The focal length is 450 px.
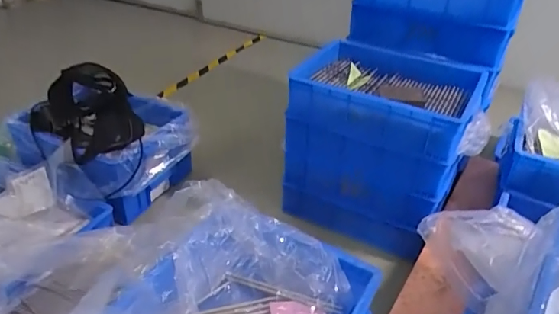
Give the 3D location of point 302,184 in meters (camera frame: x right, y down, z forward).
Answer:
(0.061, 0.073, 1.185)

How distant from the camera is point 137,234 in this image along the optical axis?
0.929 m

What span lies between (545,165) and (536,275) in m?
0.419

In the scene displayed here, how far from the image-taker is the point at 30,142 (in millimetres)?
1242

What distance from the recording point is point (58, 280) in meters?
0.874

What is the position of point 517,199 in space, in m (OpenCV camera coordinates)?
(0.532, 0.095, 1.008)

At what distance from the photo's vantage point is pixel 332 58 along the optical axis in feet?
3.782

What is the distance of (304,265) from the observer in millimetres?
706

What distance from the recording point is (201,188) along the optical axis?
0.807m

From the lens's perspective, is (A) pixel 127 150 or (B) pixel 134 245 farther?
(A) pixel 127 150

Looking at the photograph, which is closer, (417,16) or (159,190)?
(417,16)

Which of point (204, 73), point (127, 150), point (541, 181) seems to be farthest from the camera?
point (204, 73)

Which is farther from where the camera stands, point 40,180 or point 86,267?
point 40,180

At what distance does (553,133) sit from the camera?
101.7 cm

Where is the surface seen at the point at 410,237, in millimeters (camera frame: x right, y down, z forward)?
(314, 193, 1080)

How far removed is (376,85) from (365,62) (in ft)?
0.299

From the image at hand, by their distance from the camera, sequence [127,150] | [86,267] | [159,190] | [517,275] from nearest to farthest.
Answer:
[517,275], [86,267], [127,150], [159,190]

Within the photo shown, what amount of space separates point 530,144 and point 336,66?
477 mm

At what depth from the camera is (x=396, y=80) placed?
108.9 centimetres

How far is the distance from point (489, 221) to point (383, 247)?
36.2 cm

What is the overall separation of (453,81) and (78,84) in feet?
3.268

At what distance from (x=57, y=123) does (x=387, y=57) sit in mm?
897

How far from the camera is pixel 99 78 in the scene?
1208mm
